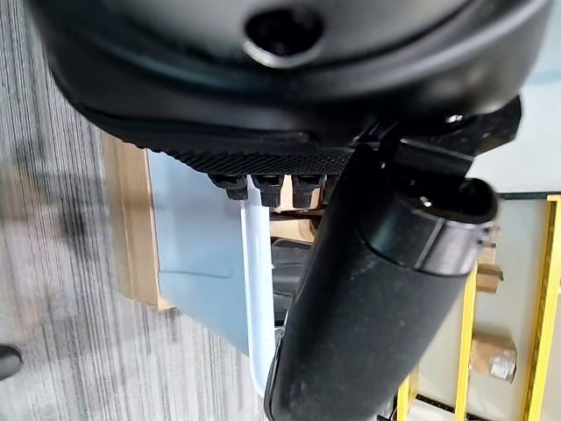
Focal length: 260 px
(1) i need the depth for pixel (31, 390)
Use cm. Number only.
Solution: 50.9
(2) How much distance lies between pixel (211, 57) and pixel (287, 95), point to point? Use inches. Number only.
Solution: 0.6
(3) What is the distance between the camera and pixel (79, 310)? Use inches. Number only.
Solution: 22.0
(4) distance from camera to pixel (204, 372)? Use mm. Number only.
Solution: 855
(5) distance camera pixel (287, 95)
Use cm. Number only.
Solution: 5.4
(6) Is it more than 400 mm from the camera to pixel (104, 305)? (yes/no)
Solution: Yes.
